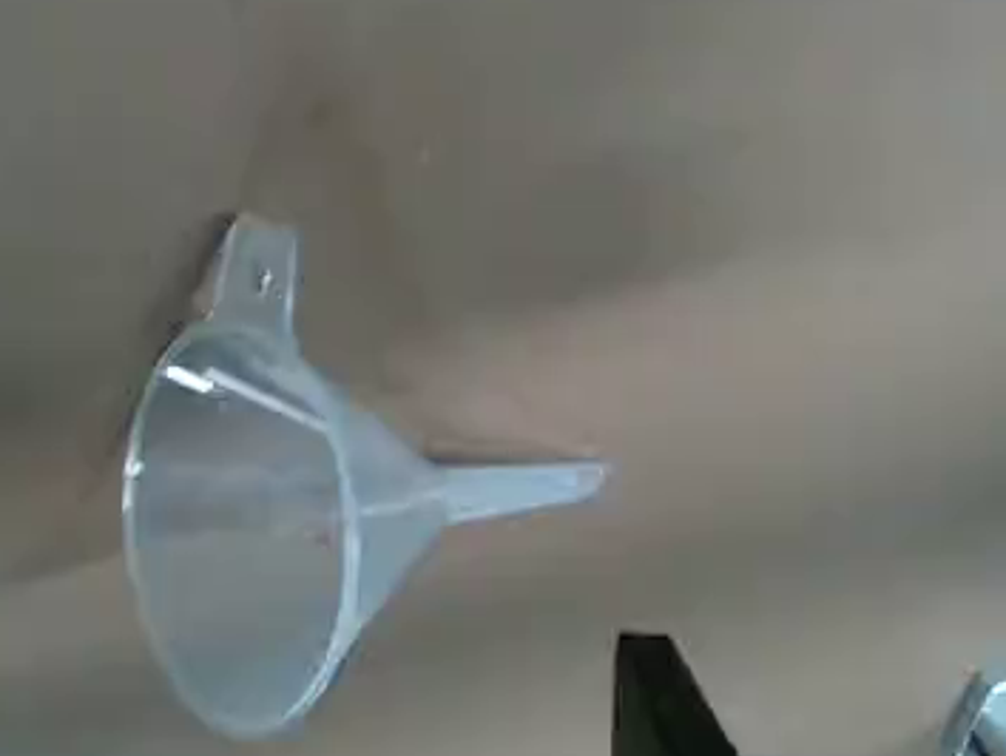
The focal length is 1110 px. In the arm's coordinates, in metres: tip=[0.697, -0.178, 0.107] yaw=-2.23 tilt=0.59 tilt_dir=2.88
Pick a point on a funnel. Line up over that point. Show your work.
Funnel: pixel (277, 510)
Going straight down, the gripper lands at: (197, 217)
Offset right in the image ≈ 0.012 m
Offset up in the image ≈ -0.093 m
Image right, in the arm's axes = (cos(yaw), sin(yaw)) = (cos(-2.23), sin(-2.23)) = (-0.612, -0.790)
Image up, in the arm's axes = (-sin(yaw), cos(yaw)) = (0.790, -0.612)
Move = offset right · image right + offset up · image up = 0.012 · (-0.612, -0.790) + (-0.093) · (0.790, -0.612) = (-0.081, 0.047) m
New position = tip + move = (0.697, -0.178) + (-0.081, 0.047) = (0.616, -0.131) m
Length of the move = √((-0.081)² + 0.047²) = 0.094 m
Already lined up (within 0.02 m)? 0.094 ≥ 0.02, so no
